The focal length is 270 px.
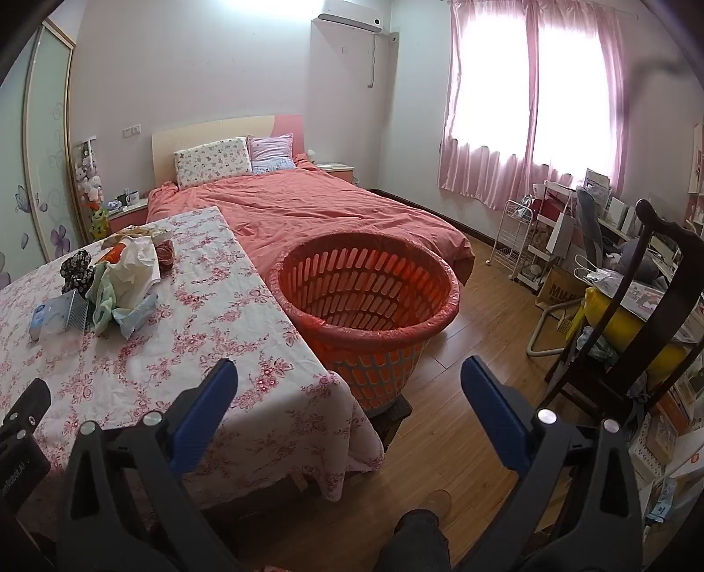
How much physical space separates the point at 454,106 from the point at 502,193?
3.319 feet

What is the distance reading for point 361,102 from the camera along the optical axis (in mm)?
2641

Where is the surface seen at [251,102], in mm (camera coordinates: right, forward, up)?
(-945, 2014, 1769)

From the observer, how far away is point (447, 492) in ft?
2.184

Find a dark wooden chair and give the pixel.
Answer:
(625, 330)

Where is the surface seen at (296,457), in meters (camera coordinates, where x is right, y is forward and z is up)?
(-0.058, 0.246, -0.184)

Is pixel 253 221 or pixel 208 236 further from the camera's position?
pixel 253 221

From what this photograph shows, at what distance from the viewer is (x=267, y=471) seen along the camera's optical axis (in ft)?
0.762

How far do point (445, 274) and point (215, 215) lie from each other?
0.491 metres

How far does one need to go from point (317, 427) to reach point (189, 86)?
9.017ft

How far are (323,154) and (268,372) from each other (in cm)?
298.8

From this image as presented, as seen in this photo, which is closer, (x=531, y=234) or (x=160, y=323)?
(x=160, y=323)

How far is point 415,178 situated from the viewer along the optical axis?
2844 mm

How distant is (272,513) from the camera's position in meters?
0.602

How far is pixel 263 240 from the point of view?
39.45 inches

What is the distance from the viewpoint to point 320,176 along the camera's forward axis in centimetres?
204.7

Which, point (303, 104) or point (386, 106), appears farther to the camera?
point (386, 106)

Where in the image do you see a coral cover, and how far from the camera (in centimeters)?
[308,211], 133.0 centimeters

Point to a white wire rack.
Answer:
(519, 238)

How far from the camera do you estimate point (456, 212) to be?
2571mm

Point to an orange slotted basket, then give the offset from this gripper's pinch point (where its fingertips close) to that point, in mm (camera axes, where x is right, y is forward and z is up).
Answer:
(368, 304), offset (36, 435, 2)
